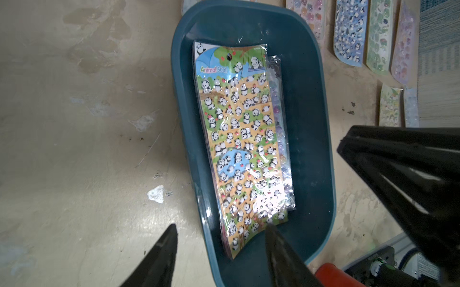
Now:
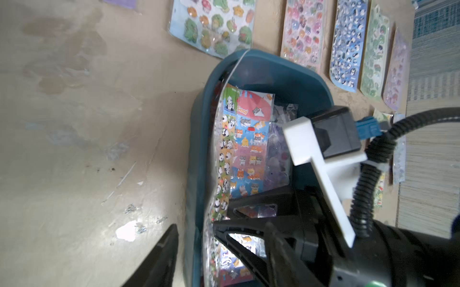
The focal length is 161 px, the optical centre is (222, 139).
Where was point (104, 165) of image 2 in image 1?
[134, 134]
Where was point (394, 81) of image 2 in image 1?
[403, 55]
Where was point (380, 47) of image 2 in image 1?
[385, 21]
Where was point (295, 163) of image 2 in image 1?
moved
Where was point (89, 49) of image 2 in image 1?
[116, 34]
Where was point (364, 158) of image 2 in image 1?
moved
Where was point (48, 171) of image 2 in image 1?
[91, 139]
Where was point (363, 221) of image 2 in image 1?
moved
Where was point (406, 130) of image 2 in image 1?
moved
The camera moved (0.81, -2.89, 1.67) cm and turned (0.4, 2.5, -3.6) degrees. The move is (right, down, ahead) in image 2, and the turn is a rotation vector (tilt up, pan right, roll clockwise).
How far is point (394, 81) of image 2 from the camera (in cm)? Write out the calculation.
Match in image 1: (403, 55)
Lens distortion: small, but non-square pixels can throw off triangulation
Depth by eye ≈ 42.2 cm
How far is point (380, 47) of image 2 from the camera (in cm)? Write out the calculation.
Match in image 1: (385, 21)
Lens distortion: small, but non-square pixels can throw off triangulation
Depth by eye ≈ 37.2 cm
